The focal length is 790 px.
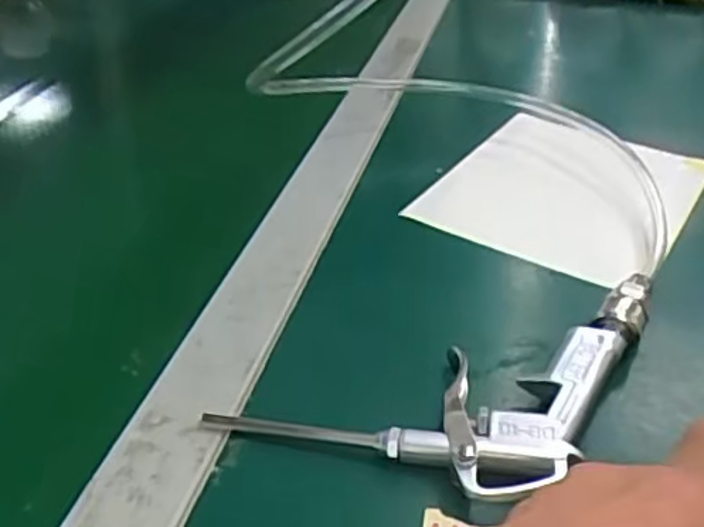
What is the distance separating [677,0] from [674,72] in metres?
0.08

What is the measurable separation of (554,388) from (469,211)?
20.7cm

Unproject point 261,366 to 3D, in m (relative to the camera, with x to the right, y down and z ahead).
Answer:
(-0.041, 0.046, 0.356)

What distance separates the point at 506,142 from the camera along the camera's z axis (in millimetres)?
553

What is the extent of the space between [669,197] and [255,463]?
1.146 ft

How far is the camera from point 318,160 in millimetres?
524

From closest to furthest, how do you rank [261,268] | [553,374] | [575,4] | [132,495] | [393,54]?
[132,495]
[553,374]
[261,268]
[393,54]
[575,4]

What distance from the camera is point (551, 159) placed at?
1.766ft

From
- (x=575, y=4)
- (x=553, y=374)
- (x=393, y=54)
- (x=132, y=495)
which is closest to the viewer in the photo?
(x=132, y=495)

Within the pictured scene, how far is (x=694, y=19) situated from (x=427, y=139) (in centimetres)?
47.5

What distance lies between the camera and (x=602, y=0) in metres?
0.90

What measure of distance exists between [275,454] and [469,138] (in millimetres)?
347

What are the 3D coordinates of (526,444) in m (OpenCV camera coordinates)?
(0.067, 0.069, 0.302)

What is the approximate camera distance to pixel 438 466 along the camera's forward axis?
1.003 ft

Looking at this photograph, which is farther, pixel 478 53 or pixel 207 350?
pixel 478 53

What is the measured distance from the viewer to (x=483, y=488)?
0.945ft

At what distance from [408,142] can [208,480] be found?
13.40 inches

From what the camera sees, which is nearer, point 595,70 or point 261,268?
point 261,268

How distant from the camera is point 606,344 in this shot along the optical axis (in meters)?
0.35

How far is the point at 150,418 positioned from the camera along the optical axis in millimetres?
328

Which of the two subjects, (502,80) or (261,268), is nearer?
(261,268)

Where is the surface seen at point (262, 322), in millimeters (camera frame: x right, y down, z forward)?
(-44, 29, 388)

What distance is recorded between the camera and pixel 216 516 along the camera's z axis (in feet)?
0.96
